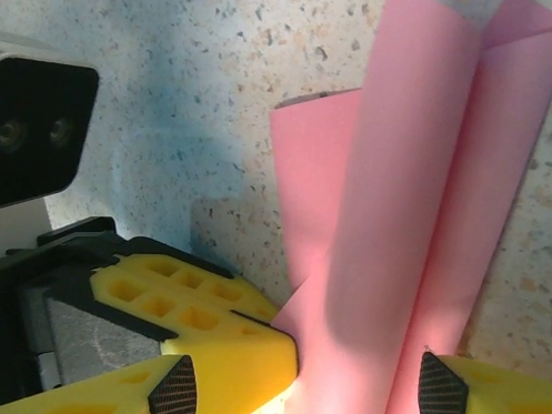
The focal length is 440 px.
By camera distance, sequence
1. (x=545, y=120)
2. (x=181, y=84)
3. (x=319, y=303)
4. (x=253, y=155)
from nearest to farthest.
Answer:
1. (x=545, y=120)
2. (x=319, y=303)
3. (x=253, y=155)
4. (x=181, y=84)

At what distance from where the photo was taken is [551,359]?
3.15 inches

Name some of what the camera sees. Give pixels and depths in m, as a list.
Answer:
- tabletop (222, 44): 0.146 m
- paper plane (411, 222): 0.092 m

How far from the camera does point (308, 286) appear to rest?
0.413 feet

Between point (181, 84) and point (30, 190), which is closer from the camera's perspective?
point (30, 190)

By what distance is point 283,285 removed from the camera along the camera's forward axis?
14.0cm

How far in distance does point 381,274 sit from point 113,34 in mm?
178

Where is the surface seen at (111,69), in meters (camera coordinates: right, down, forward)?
(-0.080, -0.067, 0.218)

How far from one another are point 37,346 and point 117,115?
0.128 meters

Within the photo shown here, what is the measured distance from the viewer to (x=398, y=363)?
4.16 inches

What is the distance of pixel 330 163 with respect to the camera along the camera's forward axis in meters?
0.116

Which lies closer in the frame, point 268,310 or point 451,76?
point 451,76

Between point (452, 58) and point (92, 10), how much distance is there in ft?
0.666

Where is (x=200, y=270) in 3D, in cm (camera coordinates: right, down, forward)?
(-2.6, 2.2, 15.0)

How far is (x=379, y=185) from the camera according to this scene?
0.094 metres

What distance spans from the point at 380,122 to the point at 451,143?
0.052ft

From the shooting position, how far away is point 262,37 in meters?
0.130

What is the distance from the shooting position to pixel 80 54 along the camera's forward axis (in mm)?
248
